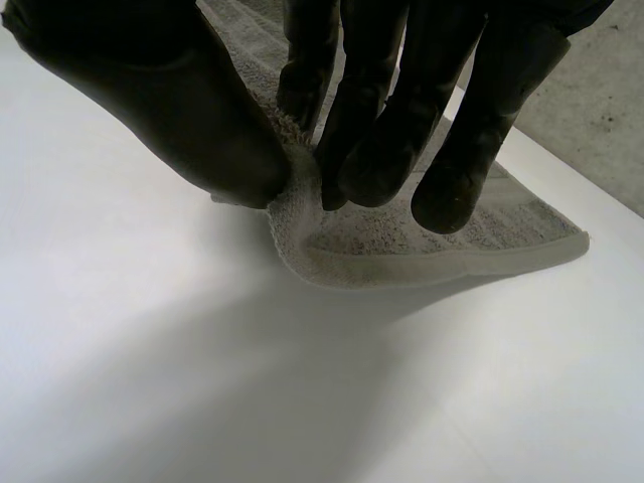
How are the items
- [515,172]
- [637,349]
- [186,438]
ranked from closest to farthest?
[186,438] < [637,349] < [515,172]

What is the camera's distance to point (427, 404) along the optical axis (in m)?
0.169

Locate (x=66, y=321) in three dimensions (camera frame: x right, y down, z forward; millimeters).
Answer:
(-90, 30, 141)

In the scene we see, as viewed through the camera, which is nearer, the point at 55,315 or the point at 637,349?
the point at 55,315

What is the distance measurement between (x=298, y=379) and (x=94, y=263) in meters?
0.094

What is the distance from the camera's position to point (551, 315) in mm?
252

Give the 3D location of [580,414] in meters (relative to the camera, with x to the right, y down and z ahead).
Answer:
(0.132, 0.089, 0.198)

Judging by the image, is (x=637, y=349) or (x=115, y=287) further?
(x=637, y=349)

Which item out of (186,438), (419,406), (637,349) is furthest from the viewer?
(637,349)

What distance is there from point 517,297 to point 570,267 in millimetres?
104

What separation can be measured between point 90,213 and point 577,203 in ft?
1.666

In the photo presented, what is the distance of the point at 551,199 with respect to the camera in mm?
447

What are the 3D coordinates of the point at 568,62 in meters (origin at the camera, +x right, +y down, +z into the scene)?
(0.357, -0.250, 0.561)

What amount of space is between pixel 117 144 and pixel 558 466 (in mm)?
263

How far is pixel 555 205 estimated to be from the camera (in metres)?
0.435

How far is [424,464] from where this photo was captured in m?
0.150

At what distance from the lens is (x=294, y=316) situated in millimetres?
175

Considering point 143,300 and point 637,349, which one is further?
point 637,349

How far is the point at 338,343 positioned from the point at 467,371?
68mm

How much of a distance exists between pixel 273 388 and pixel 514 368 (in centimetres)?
13.1

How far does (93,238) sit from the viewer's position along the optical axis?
0.544ft

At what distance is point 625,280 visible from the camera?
1.123ft

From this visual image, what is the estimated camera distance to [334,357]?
0.168m
